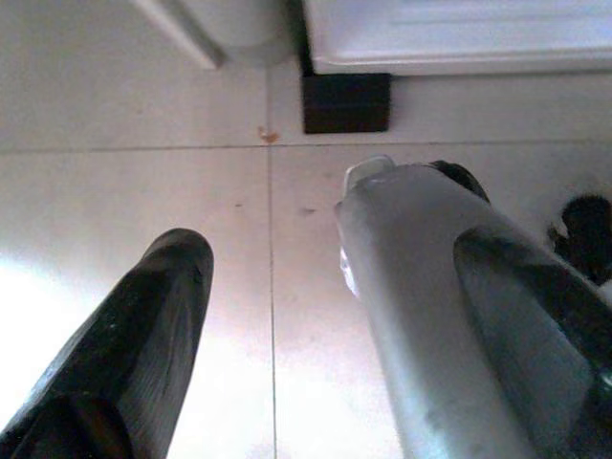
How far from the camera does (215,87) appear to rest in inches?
21.72

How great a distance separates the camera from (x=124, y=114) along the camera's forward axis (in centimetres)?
56.3

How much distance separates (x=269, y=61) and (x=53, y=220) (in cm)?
40.8

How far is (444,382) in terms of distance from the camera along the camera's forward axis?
8.9 cm

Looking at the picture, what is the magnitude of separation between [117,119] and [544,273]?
613 mm

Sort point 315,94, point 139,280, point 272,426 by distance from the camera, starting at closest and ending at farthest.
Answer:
point 139,280 → point 315,94 → point 272,426

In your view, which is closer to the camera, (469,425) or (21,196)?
(469,425)

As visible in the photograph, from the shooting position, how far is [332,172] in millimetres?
547

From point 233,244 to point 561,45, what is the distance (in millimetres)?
466

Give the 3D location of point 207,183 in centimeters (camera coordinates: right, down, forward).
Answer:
(-14.7, -6.5, 56.5)

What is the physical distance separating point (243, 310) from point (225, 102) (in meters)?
0.300

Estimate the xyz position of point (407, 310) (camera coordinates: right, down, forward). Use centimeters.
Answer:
(2.7, 2.3, 10.8)

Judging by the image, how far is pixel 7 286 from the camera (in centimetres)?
61.6

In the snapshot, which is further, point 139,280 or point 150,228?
point 150,228

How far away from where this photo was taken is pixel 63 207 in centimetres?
58.9

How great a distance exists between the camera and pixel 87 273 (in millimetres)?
593

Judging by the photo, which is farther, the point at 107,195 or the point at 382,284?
the point at 107,195

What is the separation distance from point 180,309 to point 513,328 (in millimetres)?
65

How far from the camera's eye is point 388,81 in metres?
0.468

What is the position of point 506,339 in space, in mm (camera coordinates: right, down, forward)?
(40, 23, 80)

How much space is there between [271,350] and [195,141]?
325mm

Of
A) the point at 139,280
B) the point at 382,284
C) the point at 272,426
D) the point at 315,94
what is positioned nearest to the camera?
the point at 139,280

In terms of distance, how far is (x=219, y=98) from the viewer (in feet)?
1.813
